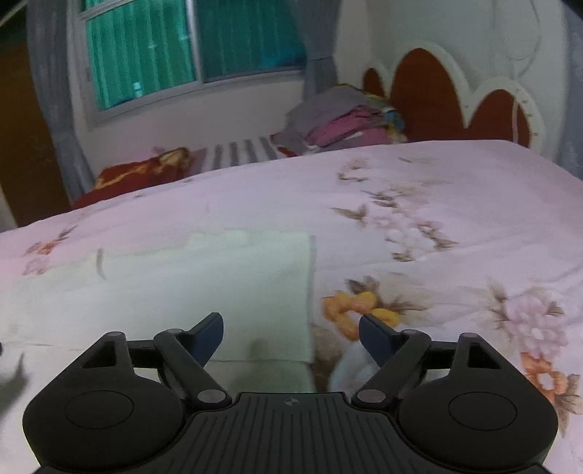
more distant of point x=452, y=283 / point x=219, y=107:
Point x=219, y=107.
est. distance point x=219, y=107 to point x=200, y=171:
62.9 centimetres.
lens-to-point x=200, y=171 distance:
132.5 centimetres.
